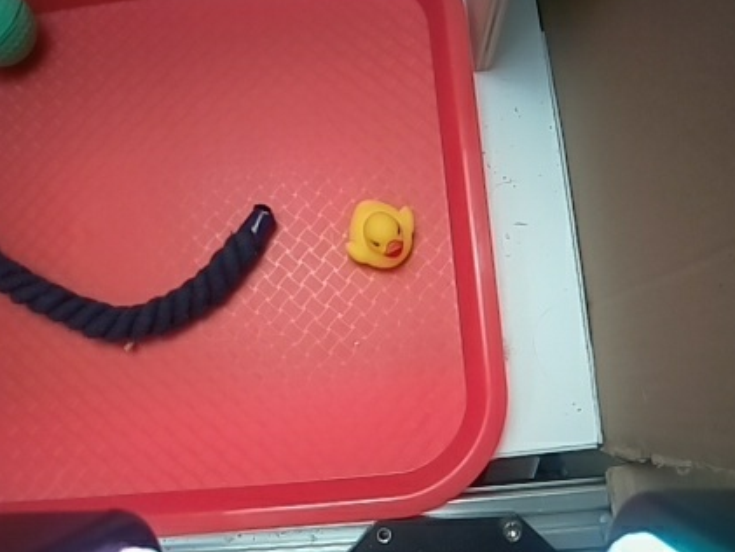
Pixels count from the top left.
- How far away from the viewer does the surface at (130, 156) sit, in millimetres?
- 342 millimetres
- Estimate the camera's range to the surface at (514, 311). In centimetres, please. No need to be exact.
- 33 centimetres
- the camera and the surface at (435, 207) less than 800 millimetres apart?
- Yes
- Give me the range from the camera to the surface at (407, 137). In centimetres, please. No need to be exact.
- 34 centimetres
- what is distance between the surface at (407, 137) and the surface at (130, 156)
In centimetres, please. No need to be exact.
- 16 centimetres
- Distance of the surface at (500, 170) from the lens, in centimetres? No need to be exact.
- 35 centimetres
